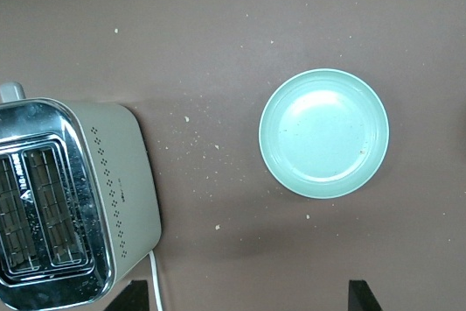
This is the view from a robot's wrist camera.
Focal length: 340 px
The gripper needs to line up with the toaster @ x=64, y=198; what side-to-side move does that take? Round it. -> 24 cm left.
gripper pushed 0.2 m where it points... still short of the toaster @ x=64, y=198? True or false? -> True.
